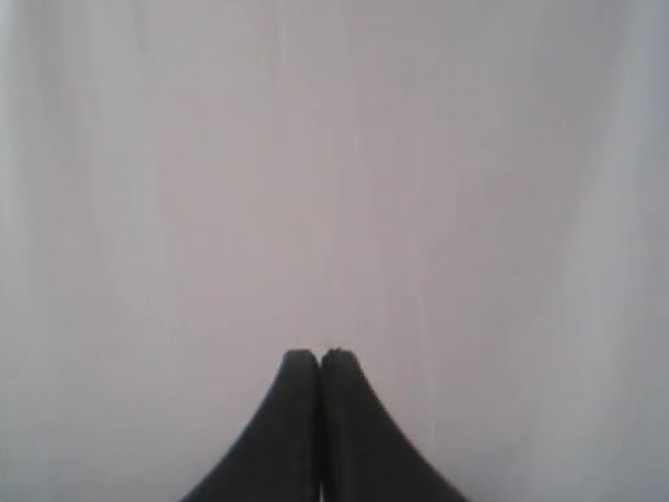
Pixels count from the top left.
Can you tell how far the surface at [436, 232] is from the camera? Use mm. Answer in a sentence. The range from the camera to the surface at [436, 232] is 721mm.
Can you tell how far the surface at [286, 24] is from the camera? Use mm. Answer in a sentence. The range from the camera to the surface at [286, 24] is 695mm.
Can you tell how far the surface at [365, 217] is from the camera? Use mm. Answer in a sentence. The range from the camera to the surface at [365, 217] is 721mm.
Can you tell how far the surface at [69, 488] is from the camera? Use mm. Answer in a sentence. The range from the camera to the surface at [69, 488] is 786mm.
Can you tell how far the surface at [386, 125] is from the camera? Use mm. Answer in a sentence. The range from the camera to the surface at [386, 125] is 706mm.
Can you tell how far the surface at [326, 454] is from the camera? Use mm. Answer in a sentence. The range from the camera to the surface at [326, 454] is 94mm.
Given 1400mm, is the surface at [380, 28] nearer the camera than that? yes
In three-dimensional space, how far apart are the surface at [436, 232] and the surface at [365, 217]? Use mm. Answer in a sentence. The distance separating the surface at [436, 232] and the surface at [365, 217] is roughly 80mm.
